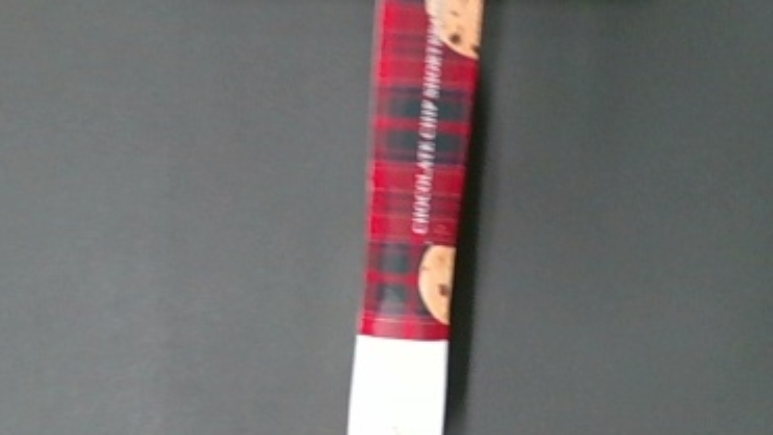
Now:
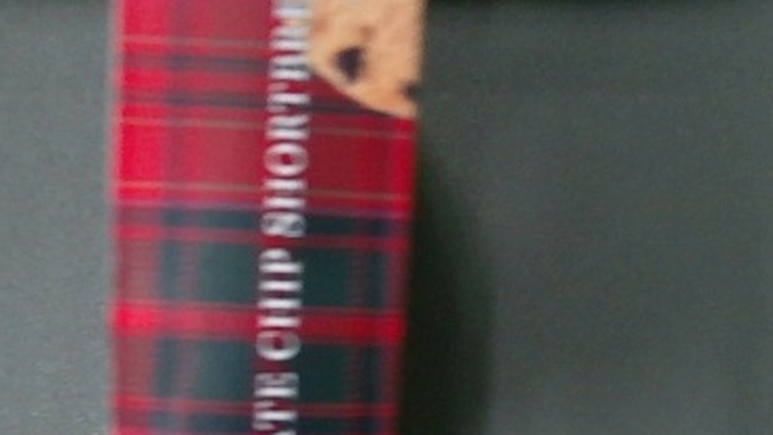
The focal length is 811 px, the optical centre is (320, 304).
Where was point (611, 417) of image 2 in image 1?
[574, 194]
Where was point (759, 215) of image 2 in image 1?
[649, 99]
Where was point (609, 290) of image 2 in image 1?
[575, 134]
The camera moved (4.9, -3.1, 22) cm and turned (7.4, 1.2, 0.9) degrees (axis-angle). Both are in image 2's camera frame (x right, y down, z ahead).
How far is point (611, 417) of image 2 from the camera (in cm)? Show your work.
Match in image 1: (574, 194)
Lens distortion: small
Corrected for the turn = (574, 194) rotated by (-7.4, -1.2, -0.9) degrees = (552, 296)
Parallax in y = 296 - 417 = -121 px
Pixels from centre = 296 - 304 = -8 px
Depth = (focal length · move down - pixels from centre · move ahead) / parallax = (811 · (-3.1) - (-8) · 22) / (-121) = (-2514.1 - (-176)) / (-121) = -2338.1 / (-121) = 19.3 cm
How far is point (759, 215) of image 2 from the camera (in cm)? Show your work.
Match in image 1: (649, 99)
Lens distortion: small
Corrected for the turn = (649, 99) rotated by (-7.4, -1.2, -0.9) degrees = (619, 204)
Parallax in x = 619 - 759 = -140 px
Pixels from centre = 619 - 320 = 299 px
Depth = (focal length · move right - pixels from centre · move ahead) / parallax = (811 · 4.9 - 299 · 22) / (-140) = (3973.9 - 6578) / (-140) = -2604.1 / (-140) = 18.6 cm
